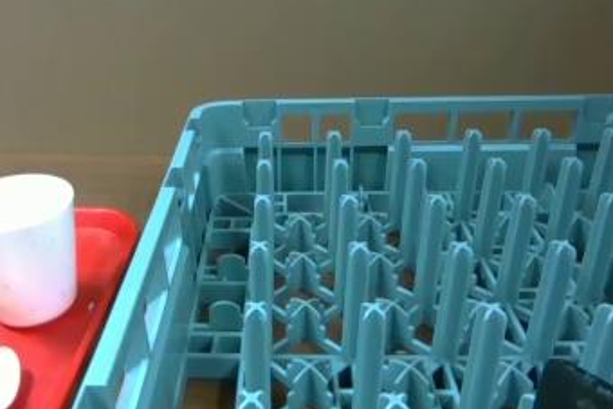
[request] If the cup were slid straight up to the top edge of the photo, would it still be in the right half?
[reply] no
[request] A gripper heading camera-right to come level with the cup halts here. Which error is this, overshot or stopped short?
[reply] overshot
